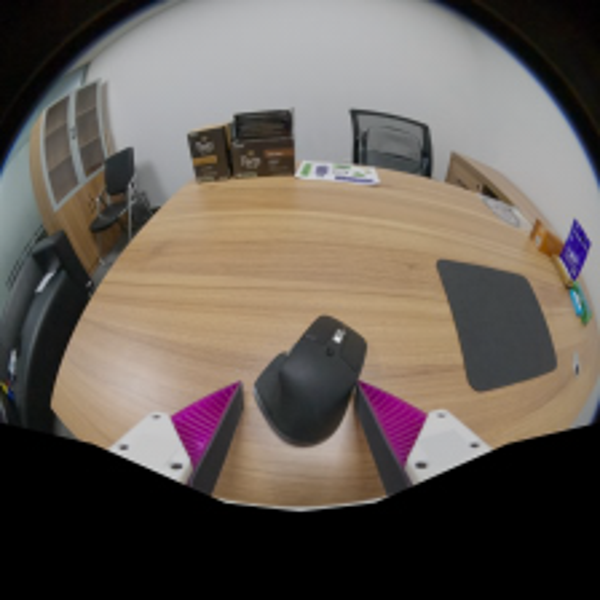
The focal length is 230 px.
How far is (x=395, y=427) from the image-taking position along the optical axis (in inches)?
3.92

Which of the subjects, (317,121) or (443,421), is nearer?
(443,421)

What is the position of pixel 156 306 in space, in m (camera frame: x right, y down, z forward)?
(-0.187, 0.010, 0.264)

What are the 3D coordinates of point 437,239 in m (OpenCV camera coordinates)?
(0.240, -0.103, 0.349)

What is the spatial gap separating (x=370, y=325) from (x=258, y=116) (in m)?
0.485

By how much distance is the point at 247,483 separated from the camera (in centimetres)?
14.5

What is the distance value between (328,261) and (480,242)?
1.104 ft

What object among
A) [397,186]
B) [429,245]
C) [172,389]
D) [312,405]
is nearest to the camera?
[312,405]

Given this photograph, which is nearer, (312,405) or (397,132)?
(312,405)

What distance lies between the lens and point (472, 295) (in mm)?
266

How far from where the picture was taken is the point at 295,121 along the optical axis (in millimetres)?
1288

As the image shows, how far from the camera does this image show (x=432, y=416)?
0.310 feet

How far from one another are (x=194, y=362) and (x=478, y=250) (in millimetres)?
486

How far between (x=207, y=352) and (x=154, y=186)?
2.237 meters

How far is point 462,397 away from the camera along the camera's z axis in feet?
0.603

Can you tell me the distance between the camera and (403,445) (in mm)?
82

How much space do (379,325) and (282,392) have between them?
134 millimetres

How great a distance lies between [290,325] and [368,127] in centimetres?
107.6

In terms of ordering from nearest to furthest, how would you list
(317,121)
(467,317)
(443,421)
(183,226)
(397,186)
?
(443,421) < (467,317) < (183,226) < (397,186) < (317,121)

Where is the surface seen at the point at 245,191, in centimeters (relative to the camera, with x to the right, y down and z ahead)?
(-11.8, -23.0, 45.6)

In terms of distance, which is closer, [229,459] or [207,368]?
[229,459]

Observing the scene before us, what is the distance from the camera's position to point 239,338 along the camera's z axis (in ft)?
0.776

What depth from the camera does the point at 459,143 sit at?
44.06 inches
